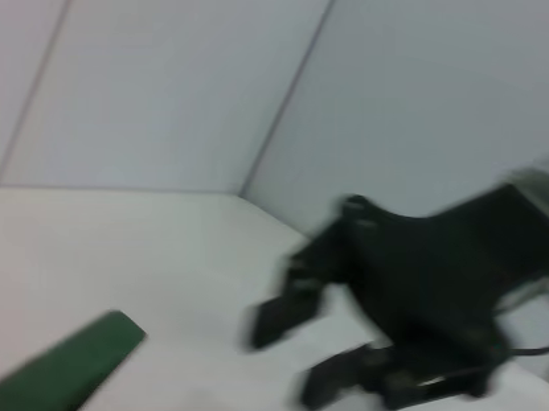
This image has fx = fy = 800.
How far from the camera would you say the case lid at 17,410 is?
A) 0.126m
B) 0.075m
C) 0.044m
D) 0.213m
D) 0.213m

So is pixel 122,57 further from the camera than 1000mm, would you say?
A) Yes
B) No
B) No

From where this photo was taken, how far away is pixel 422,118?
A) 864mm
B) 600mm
A) 864mm

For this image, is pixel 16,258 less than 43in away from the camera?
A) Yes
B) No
A) Yes

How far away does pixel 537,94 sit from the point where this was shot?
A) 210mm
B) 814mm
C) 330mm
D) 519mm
B) 814mm

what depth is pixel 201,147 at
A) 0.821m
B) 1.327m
A) 0.821m

